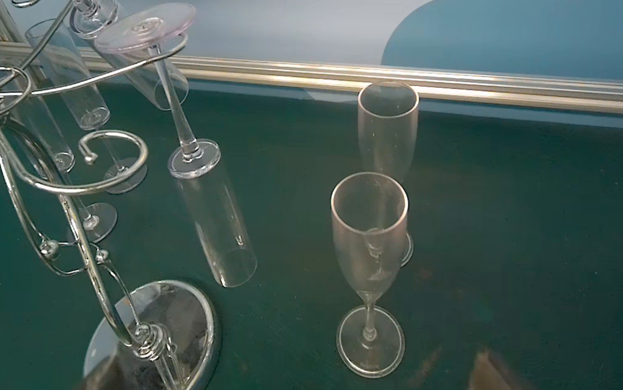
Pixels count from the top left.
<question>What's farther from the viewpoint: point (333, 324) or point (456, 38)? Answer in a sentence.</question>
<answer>I'd go with point (456, 38).</answer>
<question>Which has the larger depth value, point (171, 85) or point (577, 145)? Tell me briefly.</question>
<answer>Point (577, 145).</answer>
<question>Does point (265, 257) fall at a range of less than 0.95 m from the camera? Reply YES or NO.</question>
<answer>YES.</answer>
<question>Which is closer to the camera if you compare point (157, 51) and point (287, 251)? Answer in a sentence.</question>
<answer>I'd say point (157, 51).</answer>
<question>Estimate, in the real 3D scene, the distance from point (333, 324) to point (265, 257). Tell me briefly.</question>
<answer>Around 0.116 m, point to point.</answer>
